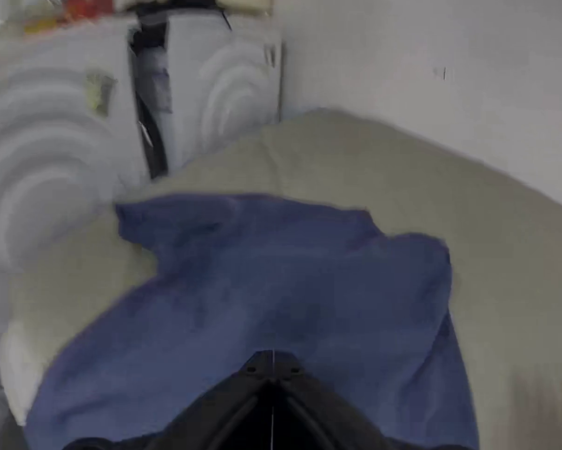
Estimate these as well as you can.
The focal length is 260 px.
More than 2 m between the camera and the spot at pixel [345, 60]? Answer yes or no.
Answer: No
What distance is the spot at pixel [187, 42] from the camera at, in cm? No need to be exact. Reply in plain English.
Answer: Along the camera's viewing axis, the spot at pixel [187, 42] is 51 cm out.
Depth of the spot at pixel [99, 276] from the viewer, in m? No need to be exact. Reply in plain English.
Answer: Measured from the camera, the spot at pixel [99, 276] is 0.28 m away.
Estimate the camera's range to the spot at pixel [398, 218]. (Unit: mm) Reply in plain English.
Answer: From the viewpoint of this photo, the spot at pixel [398, 218] is 414 mm away.
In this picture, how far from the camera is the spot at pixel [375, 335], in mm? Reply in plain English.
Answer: From the viewpoint of this photo, the spot at pixel [375, 335] is 234 mm away.
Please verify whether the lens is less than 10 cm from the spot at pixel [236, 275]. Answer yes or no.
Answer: No
